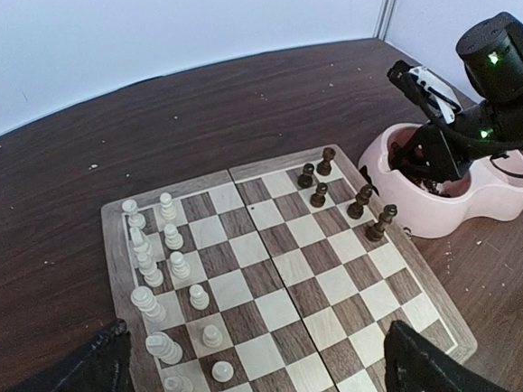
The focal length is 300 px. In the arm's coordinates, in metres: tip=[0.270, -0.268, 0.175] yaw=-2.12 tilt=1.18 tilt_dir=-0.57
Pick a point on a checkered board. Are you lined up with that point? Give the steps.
Checkered board: at (306, 294)
Going straight down, the gripper lands at: (247, 381)
Offset right in the image ≈ 0.048 m
Offset up in the image ≈ 0.074 m
Image right, in the arm's axes = (cos(yaw), sin(yaw)) = (cos(-2.12), sin(-2.12)) = (-0.522, -0.853)
Image up, in the arm's axes = (-sin(yaw), cos(yaw)) = (0.853, -0.522)
Move = offset right × image right + offset up × image up = 0.048 × (-0.522, -0.853) + 0.074 × (0.853, -0.522) = (0.038, -0.080) m
Goal = tip + move = (0.270, -0.268) + (0.038, -0.080) = (0.308, -0.348) m
Length of the move = √(0.038² + (-0.080)²) = 0.089 m
Lined up (within 0.02 m)? 0.089 ≥ 0.02, so no
